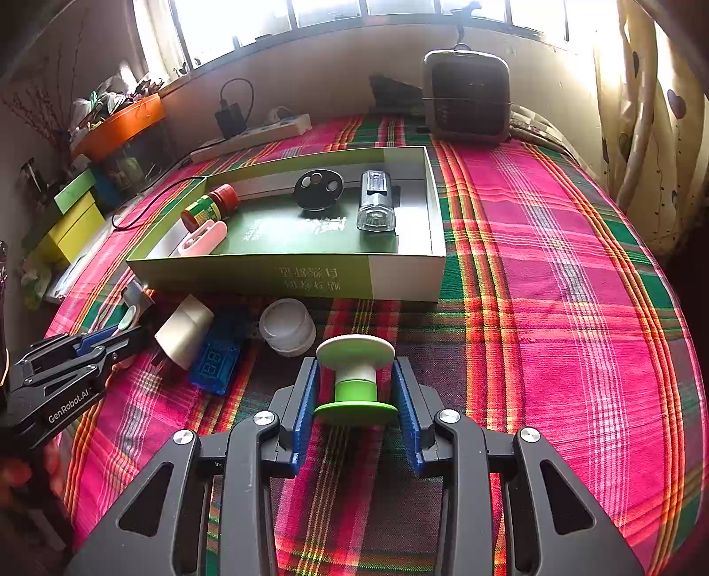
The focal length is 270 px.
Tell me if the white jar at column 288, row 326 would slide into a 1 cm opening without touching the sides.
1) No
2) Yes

1

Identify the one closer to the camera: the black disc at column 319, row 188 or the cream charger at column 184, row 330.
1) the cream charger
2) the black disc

1

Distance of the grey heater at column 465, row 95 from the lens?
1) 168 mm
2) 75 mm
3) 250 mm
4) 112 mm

3

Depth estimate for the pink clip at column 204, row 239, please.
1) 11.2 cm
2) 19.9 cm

2

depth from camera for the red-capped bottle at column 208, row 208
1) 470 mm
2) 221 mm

2

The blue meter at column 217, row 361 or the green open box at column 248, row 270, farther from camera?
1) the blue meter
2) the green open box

2

